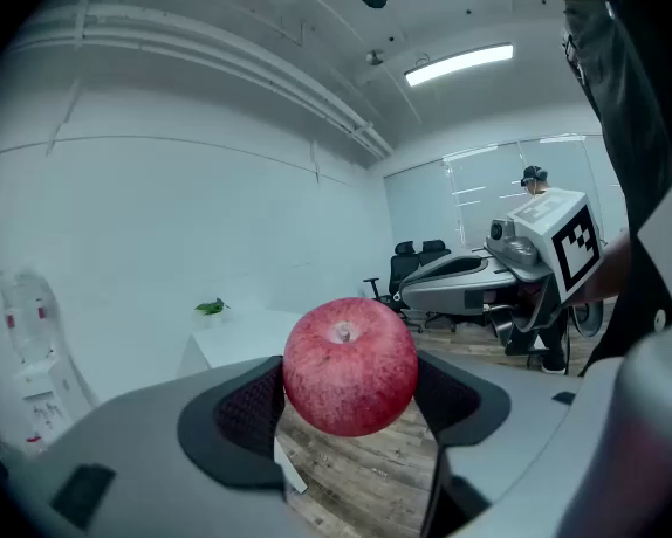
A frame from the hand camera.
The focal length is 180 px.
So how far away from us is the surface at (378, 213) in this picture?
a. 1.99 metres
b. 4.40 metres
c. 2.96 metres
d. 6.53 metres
c.
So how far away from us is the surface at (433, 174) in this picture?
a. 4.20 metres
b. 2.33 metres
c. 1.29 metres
b.
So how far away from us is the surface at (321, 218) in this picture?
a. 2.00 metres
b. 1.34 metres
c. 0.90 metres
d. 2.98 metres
a.
